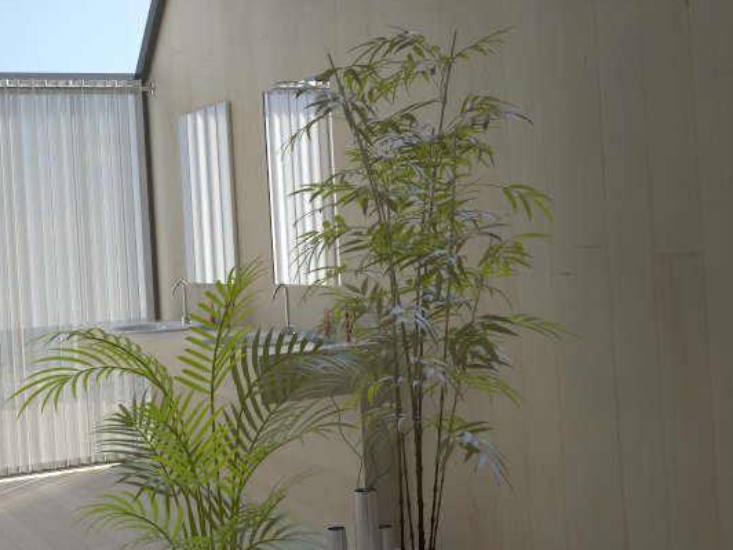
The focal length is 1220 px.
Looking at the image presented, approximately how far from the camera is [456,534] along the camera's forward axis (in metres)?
4.26

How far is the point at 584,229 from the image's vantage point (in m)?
3.54

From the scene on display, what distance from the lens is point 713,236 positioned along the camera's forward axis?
3100 mm

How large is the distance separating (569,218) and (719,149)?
624 millimetres

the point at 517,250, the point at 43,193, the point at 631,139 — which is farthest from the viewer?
the point at 43,193

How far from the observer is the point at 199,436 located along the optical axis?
291cm

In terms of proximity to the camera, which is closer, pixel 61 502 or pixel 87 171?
pixel 61 502

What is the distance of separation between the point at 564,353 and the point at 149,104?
3.80 meters

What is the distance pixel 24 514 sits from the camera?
18.1 ft

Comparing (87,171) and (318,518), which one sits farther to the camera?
(87,171)

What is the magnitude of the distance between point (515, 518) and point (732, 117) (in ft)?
5.07

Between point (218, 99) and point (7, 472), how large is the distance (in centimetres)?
225

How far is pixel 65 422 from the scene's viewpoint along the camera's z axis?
6491 millimetres

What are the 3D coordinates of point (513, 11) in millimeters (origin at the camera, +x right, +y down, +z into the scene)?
(452, -813, 3762)

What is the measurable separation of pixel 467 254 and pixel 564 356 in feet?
1.89

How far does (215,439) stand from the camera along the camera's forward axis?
301 centimetres

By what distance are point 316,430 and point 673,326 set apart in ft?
3.41

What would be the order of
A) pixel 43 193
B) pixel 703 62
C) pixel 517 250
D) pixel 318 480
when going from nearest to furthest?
pixel 703 62 → pixel 517 250 → pixel 318 480 → pixel 43 193

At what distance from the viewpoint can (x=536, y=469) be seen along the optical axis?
3823 millimetres

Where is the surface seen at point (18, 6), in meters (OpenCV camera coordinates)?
(-4.67, -3.60, 16.11)

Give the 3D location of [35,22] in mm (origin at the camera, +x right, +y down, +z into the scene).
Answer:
(-4459, -3392, 16166)

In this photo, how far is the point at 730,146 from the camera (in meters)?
3.02
